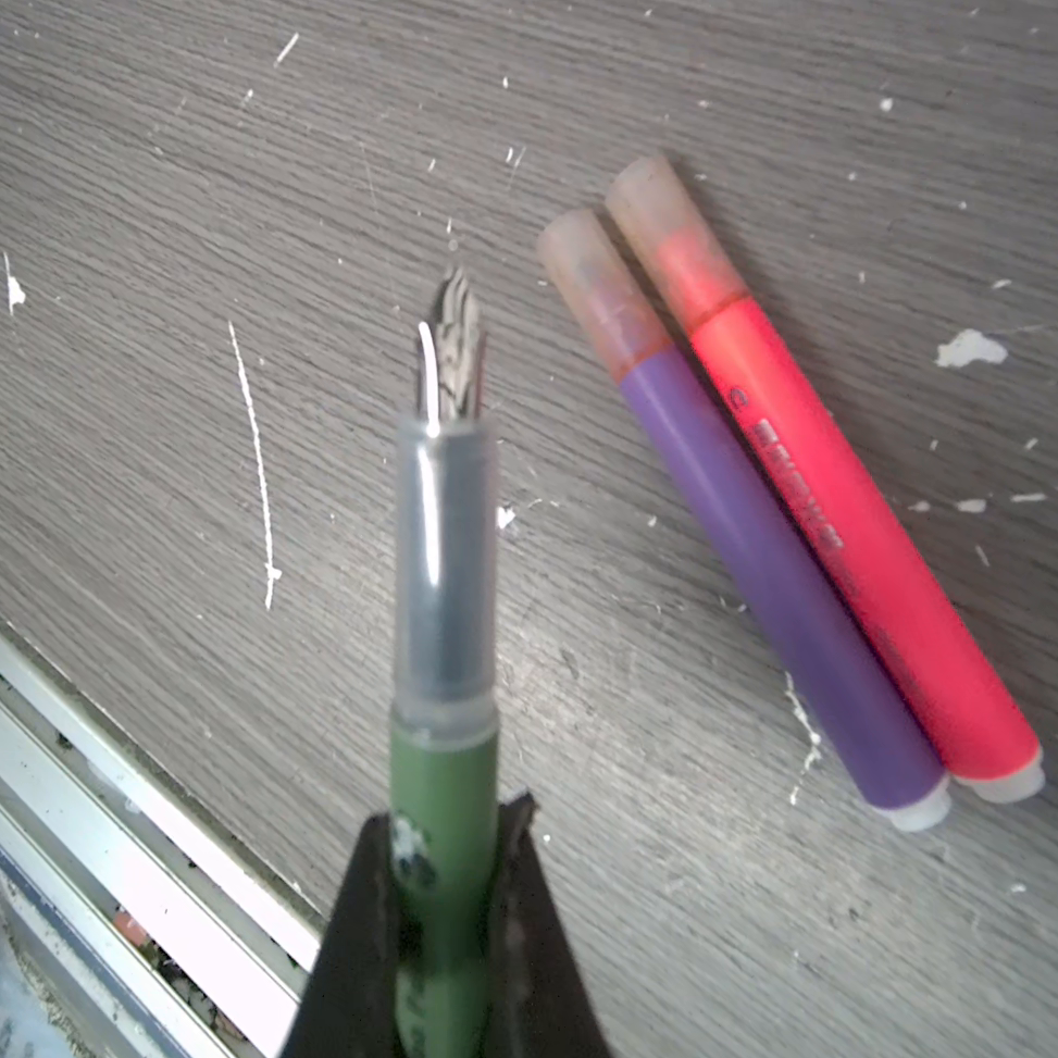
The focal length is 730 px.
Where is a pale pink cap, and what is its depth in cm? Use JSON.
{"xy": [577, 251], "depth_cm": 16.2}
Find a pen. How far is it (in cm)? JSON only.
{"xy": [809, 627], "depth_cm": 14.3}
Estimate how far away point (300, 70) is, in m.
0.209
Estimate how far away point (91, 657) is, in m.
0.241
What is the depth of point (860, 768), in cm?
13.9
